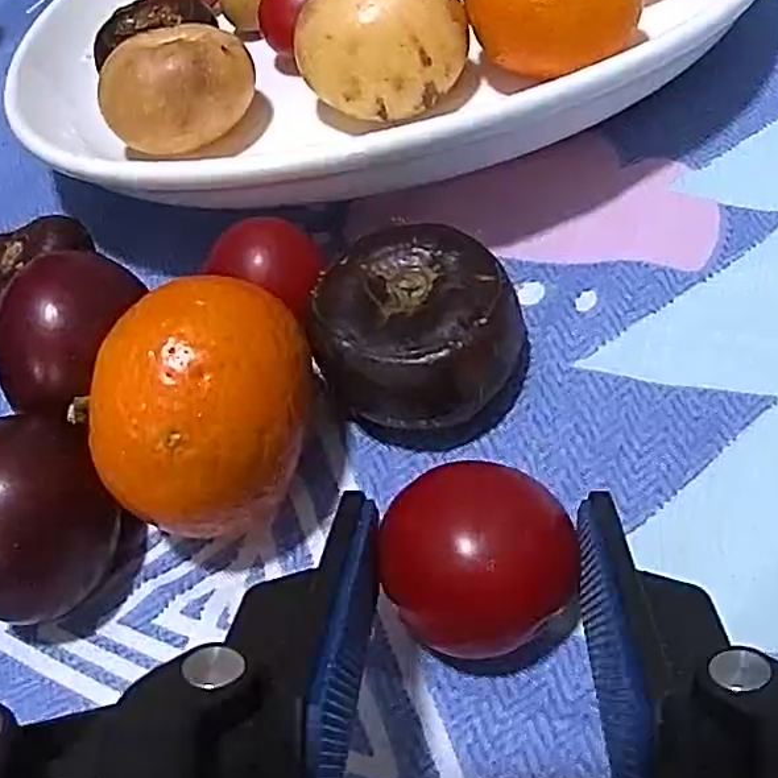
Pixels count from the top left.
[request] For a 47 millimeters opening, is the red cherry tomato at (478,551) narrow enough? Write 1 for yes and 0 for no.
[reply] 1
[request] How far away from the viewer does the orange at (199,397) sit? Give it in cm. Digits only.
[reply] 12.2
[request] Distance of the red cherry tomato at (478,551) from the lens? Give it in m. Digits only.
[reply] 0.108
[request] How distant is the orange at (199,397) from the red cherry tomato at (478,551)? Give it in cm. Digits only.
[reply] 5.0
